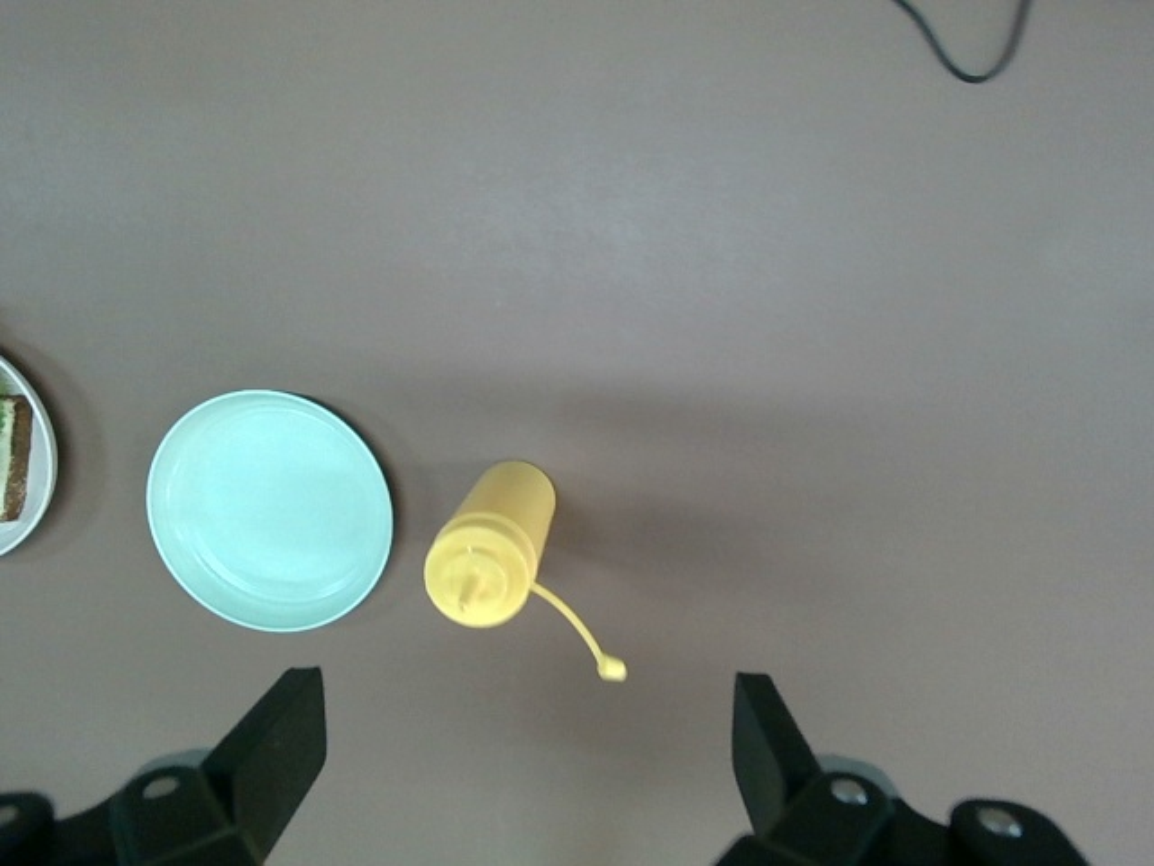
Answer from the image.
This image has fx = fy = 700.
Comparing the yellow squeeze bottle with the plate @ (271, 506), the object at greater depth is the plate.
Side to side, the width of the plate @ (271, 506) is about 20 cm.
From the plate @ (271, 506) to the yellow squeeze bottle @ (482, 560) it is 26 cm.
